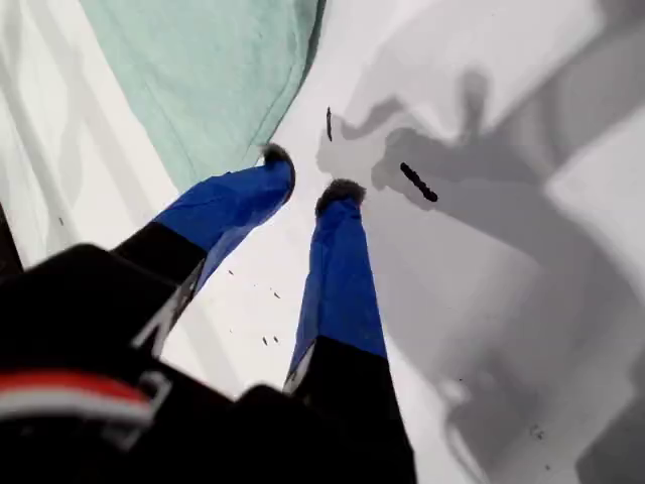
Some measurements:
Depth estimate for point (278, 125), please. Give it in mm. That's 233 mm.
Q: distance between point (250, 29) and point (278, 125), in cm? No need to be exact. roughly 4 cm
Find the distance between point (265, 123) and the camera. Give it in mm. Somewhere near 237 mm.
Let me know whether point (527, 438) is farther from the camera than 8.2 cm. Yes.
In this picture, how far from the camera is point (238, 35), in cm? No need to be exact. Around 23 cm.
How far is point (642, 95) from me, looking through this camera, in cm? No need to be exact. I'd say 12 cm.
